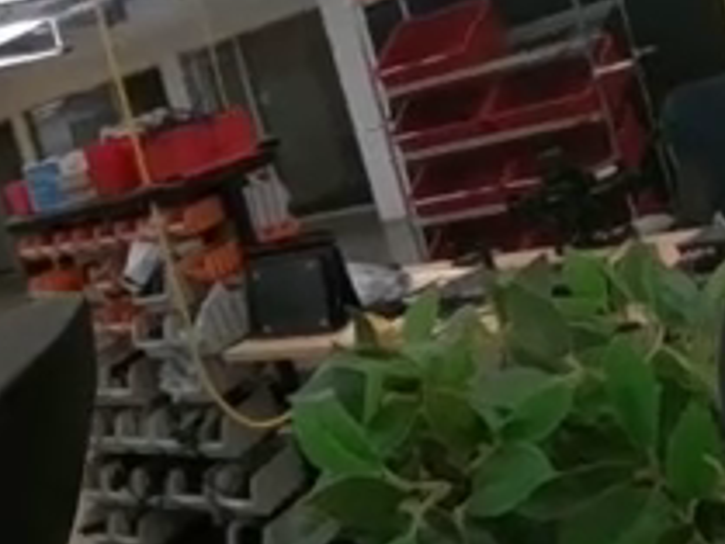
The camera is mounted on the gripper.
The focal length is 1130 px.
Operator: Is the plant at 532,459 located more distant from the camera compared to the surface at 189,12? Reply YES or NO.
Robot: NO
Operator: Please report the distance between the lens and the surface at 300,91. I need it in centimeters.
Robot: 550.0 centimeters, roughly.
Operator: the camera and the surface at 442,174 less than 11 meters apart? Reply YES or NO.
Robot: YES
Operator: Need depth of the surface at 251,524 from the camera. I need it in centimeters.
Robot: Around 358.9 centimeters.
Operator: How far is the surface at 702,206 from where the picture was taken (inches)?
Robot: Close to 124.9 inches.
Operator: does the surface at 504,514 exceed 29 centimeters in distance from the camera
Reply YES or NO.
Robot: YES
